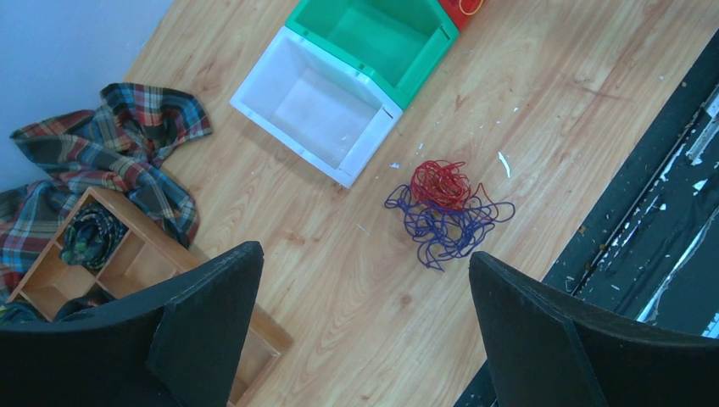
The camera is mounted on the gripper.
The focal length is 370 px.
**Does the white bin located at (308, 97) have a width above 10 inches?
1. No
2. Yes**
1. No

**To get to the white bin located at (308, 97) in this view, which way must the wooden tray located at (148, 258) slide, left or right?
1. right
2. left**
1. right

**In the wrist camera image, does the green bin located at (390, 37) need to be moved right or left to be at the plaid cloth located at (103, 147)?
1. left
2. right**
1. left

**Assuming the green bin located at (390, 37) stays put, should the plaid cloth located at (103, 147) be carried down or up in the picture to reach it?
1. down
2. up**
2. up

